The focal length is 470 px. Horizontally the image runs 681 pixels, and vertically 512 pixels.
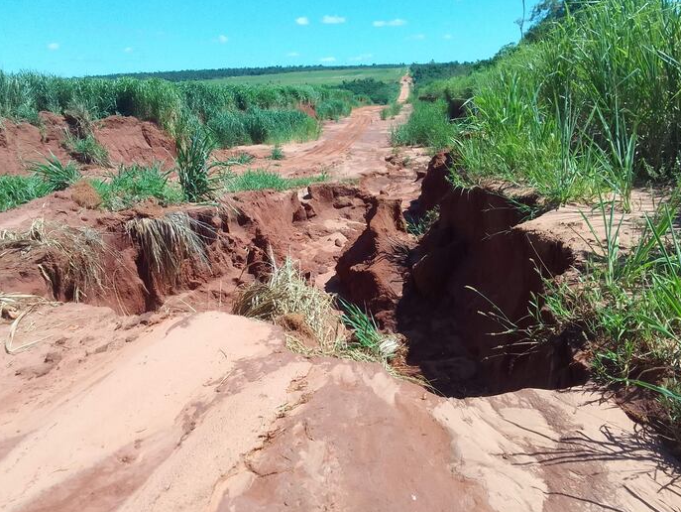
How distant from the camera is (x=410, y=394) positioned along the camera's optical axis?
2295 mm

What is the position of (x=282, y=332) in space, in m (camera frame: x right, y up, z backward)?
(-0.38, -0.51, -3.11)

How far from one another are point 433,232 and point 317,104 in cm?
2828

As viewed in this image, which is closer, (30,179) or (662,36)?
(662,36)

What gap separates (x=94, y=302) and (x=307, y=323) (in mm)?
2754

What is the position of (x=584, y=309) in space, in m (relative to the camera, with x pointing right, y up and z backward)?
(1.30, -0.28, -2.46)

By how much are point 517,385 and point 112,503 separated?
2.46m

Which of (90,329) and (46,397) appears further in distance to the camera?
(90,329)

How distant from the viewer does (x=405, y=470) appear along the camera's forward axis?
1.78 m

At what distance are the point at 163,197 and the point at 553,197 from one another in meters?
5.03

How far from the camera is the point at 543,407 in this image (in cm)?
208

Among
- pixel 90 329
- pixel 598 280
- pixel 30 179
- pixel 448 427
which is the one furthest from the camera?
pixel 30 179

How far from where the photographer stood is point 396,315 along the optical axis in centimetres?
536

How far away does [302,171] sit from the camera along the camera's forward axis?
13.3 metres

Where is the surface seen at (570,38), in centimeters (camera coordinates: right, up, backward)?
(233, 220, -474)

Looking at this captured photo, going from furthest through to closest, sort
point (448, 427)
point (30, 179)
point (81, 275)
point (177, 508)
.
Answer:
point (30, 179) → point (81, 275) → point (448, 427) → point (177, 508)

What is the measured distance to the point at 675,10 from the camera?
3920 mm

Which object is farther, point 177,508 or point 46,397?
point 46,397

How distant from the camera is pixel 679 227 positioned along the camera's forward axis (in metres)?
2.83

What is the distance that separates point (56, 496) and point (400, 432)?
1442 mm

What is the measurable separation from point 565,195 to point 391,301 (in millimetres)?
2422

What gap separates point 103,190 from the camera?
650 centimetres

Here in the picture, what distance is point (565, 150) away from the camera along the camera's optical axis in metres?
3.66
